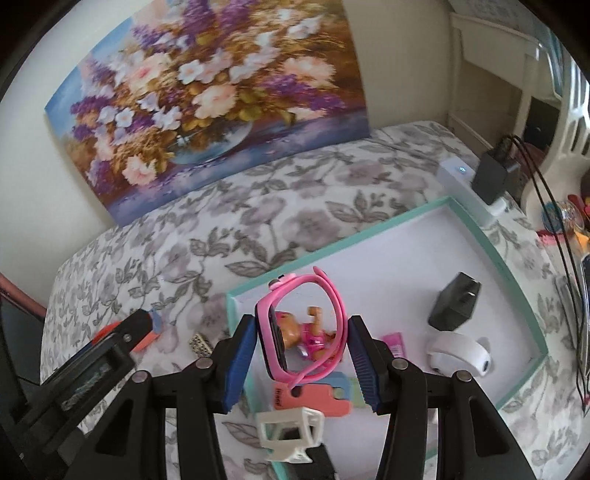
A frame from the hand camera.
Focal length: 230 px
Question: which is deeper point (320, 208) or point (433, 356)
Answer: point (320, 208)

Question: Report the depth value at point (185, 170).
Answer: 36.6 centimetres

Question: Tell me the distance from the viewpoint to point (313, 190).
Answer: 31.9 centimetres

